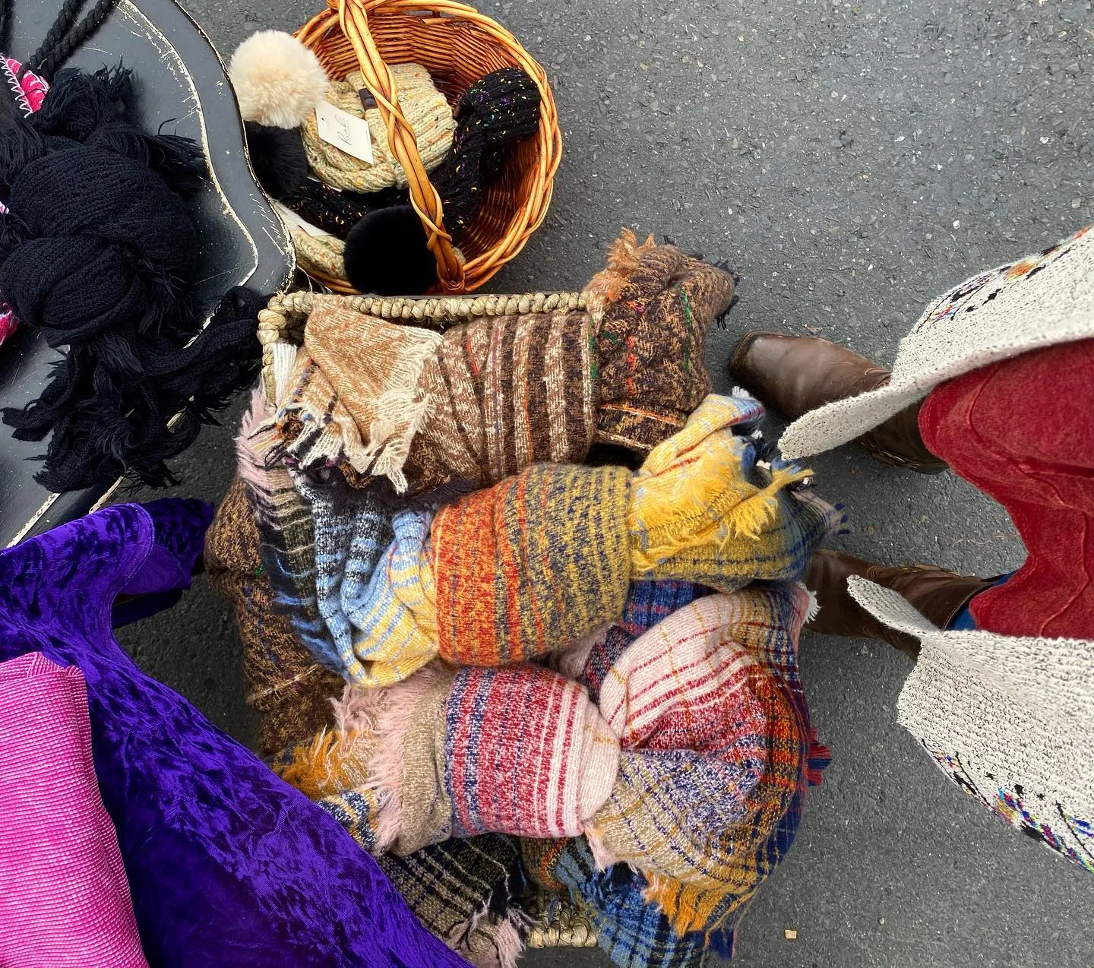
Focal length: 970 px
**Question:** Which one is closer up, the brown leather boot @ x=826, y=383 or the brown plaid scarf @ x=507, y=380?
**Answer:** the brown plaid scarf

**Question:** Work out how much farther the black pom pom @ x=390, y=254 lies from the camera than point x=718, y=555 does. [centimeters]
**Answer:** about 17.5 centimetres

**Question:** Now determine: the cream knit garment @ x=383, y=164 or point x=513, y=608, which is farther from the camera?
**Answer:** the cream knit garment @ x=383, y=164

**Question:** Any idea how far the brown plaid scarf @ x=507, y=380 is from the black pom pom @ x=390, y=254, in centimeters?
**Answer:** about 24.0 centimetres

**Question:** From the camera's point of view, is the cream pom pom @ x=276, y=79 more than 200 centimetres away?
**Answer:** no

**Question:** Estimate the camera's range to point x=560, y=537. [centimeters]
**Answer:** about 84.2 centimetres

